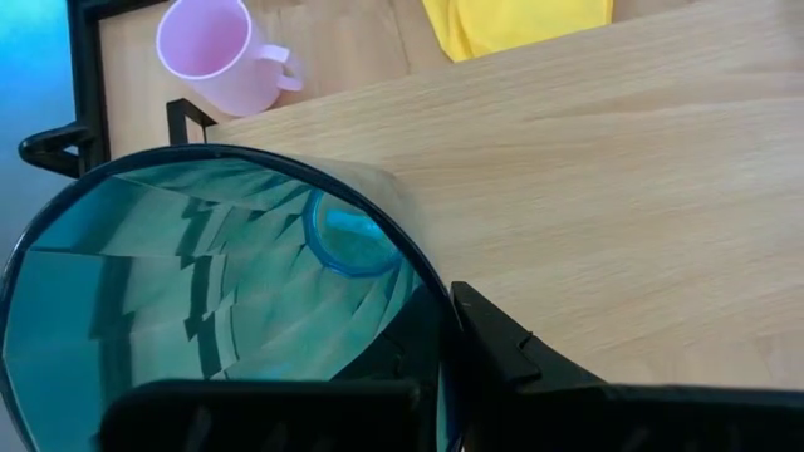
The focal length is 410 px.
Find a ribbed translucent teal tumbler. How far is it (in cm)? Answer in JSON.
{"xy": [219, 263], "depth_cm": 14.9}
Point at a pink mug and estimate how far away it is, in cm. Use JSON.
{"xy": [216, 54], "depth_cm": 42.3}
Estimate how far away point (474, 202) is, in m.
0.247
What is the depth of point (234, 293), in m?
0.153
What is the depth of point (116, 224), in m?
0.118
